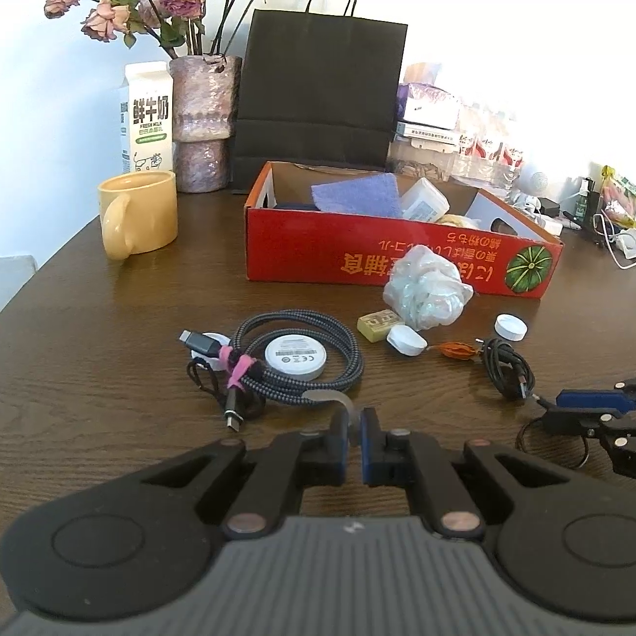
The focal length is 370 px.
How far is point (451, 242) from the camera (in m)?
0.328
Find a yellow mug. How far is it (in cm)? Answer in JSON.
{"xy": [137, 215], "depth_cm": 32.5}
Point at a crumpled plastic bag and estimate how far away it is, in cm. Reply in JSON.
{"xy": [426, 293], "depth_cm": 26.8}
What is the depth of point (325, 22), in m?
0.430
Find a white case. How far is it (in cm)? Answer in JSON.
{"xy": [405, 339], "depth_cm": 26.1}
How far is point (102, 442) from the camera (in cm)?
16.5
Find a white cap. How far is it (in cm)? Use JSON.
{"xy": [510, 326], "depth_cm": 30.8}
